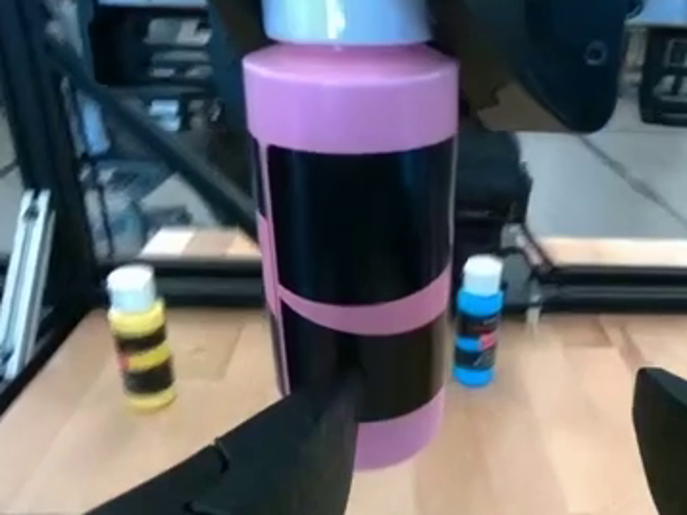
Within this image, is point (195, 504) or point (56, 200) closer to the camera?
point (195, 504)

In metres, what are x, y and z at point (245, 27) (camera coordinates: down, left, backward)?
(-0.034, 0.014, -0.097)

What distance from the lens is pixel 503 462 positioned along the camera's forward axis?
1.315 ft

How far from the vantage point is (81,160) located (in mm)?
567

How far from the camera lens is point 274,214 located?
10.0 centimetres

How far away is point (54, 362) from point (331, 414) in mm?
498

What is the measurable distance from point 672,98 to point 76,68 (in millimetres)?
473

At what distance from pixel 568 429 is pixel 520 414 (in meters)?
0.037

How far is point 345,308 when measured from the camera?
9.9 cm

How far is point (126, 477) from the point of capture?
404mm

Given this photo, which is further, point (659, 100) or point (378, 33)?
point (659, 100)

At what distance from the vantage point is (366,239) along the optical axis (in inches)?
3.72

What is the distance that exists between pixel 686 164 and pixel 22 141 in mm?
4426

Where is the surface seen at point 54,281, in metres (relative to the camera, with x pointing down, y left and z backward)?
(0.022, 0.242, -0.577)

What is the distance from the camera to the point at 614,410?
0.444 m

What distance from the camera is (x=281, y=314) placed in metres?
0.107

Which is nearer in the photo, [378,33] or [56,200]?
[378,33]
